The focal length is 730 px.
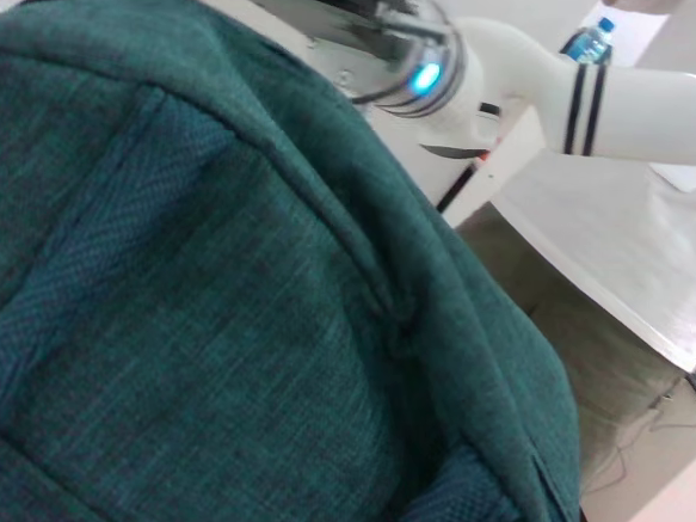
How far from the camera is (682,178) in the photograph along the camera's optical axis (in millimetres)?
863

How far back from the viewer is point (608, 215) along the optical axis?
0.912m

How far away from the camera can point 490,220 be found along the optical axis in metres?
1.035

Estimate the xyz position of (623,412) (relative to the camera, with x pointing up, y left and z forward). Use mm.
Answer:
(-201, -365, 971)

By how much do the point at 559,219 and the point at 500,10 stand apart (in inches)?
31.52

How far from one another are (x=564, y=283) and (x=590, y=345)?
0.088 m

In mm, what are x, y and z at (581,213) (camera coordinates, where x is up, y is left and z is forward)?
(61, -296, 928)

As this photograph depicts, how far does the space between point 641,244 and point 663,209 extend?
4.8cm

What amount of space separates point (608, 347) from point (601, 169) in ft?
0.751

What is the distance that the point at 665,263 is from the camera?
89.2 cm

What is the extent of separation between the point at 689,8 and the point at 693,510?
5.316ft

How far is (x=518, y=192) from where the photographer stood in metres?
0.983

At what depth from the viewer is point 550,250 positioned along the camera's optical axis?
94.1 centimetres

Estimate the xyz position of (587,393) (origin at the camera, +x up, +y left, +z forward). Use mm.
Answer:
(-176, -317, 968)

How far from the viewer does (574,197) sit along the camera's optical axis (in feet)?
3.075

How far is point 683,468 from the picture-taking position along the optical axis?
2.053m

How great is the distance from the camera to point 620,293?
2.983 feet

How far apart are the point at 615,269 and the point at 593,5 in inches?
36.30
